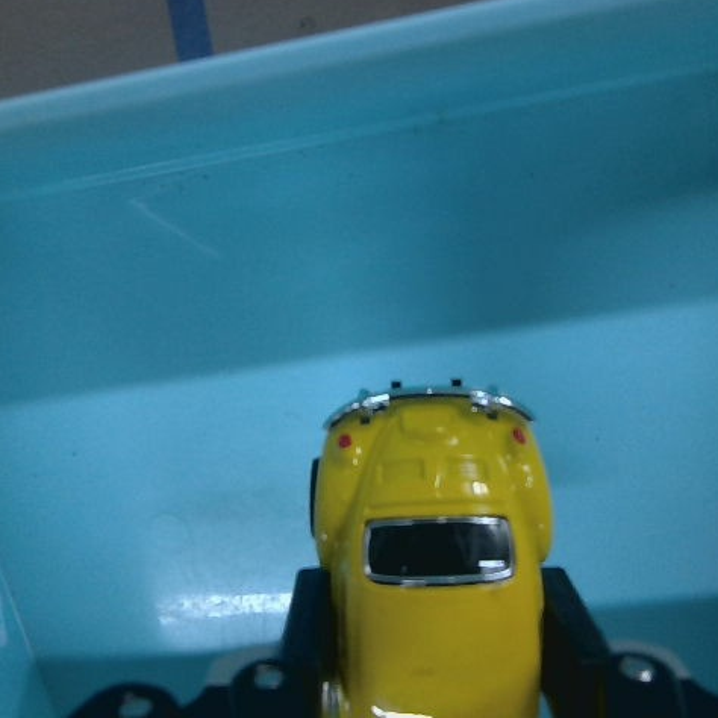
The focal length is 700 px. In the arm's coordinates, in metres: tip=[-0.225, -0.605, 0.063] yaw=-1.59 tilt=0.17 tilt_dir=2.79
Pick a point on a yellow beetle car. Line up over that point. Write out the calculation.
Yellow beetle car: pixel (430, 497)
Where the gripper would land: (428, 495)
Error right in the image ≈ -0.001 m
Error up in the image ≈ 0.041 m
Image right, in the arm's axes = (cos(yaw), sin(yaw)) = (cos(-1.59), sin(-1.59)) = (-0.019, -1.000)
Image up, in the arm's axes = (-sin(yaw), cos(yaw)) = (1.000, -0.019)
Move = error right × image right + error up × image up = -0.001 × (-0.019, -1.000) + 0.041 × (1.000, -0.019) = (0.041, 0.000) m
Target = tip + move = (-0.225, -0.605) + (0.041, 0.000) = (-0.184, -0.605) m
Length of the move = √(0.041² + 0.000²) = 0.041 m
Lined up already (within 0.02 m)? 0.041 ≥ 0.02, so no
